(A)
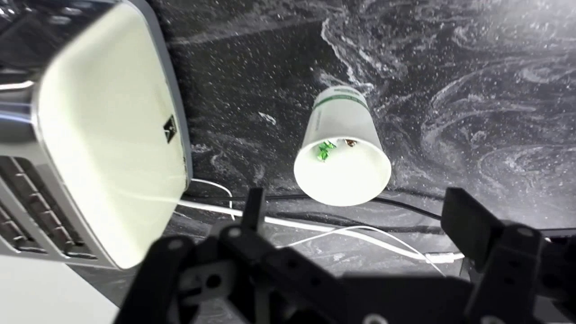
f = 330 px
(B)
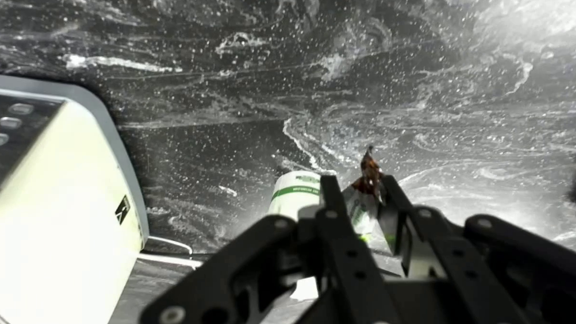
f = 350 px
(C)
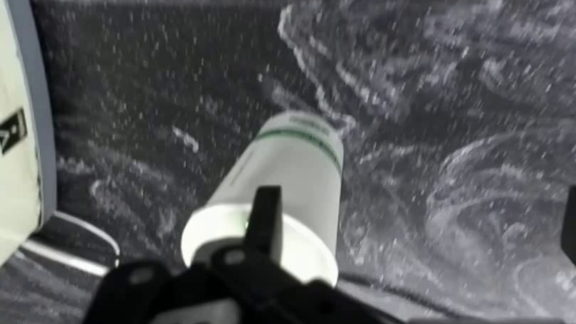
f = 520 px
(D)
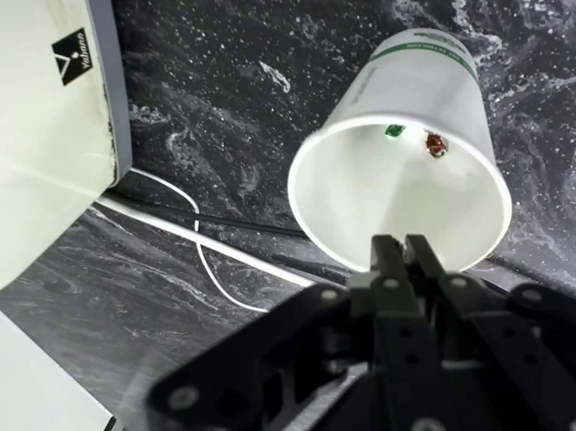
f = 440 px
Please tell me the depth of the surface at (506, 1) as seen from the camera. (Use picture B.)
9.5 inches
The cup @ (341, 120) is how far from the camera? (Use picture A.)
11.9 inches
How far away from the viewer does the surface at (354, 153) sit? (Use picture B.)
14.1 inches
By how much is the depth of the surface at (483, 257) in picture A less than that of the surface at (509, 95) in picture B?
6.5 inches
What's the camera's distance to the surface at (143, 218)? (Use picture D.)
16.3 inches
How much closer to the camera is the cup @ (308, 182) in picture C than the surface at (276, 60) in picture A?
2.0 inches
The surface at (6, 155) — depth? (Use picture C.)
14.5 inches
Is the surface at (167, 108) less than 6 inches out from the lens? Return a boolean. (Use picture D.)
False
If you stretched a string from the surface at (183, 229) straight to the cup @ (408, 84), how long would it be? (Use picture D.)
11.4 inches
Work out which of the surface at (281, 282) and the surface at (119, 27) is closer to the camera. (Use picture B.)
The surface at (281, 282)
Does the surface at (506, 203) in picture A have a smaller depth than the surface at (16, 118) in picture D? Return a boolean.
False
